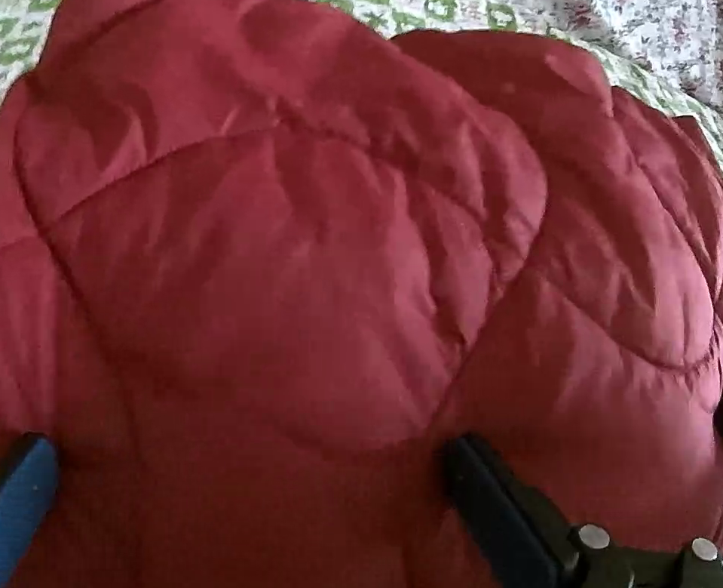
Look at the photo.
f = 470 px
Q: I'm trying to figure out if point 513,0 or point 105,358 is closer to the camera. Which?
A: point 105,358
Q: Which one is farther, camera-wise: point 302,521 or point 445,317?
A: point 445,317
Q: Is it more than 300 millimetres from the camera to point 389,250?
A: no
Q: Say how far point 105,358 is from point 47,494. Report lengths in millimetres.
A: 34
